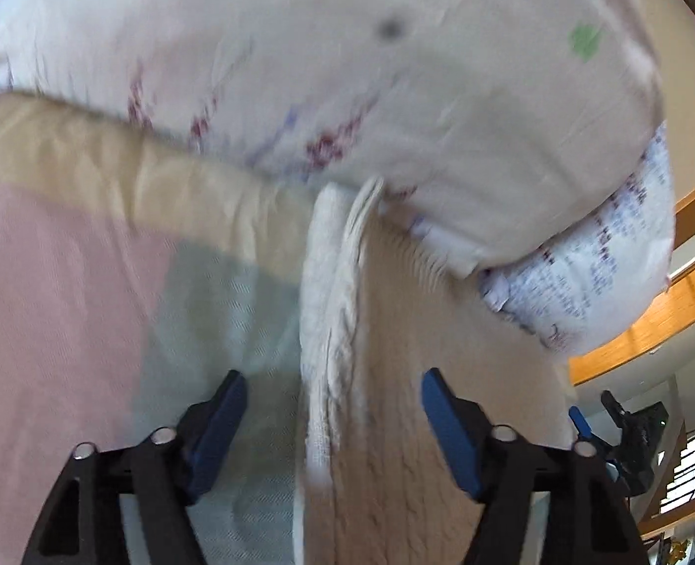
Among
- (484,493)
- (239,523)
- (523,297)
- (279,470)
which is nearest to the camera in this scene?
(484,493)

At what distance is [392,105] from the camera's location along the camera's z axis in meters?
0.115

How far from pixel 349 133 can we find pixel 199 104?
7.0cm

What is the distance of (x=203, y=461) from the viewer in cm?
6.6

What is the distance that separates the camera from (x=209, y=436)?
0.238 feet

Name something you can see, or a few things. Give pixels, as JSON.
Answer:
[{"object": "cream cable-knit sweater", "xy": [387, 397]}]

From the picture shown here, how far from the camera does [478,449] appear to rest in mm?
70

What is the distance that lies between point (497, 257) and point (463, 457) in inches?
7.69

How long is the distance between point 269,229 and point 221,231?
0.090 feet

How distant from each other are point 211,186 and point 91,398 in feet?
0.391

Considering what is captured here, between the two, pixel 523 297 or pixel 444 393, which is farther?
pixel 523 297

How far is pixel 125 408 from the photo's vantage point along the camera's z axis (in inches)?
3.11

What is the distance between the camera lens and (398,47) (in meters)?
0.089

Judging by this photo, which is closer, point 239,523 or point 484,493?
point 484,493

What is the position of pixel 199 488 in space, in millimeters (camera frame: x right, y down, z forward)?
(-39, 54, 59)

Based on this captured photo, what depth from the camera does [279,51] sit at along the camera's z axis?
0.088 m

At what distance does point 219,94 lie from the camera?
0.103 metres

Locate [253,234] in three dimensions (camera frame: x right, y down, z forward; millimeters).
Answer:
(-48, -25, 150)
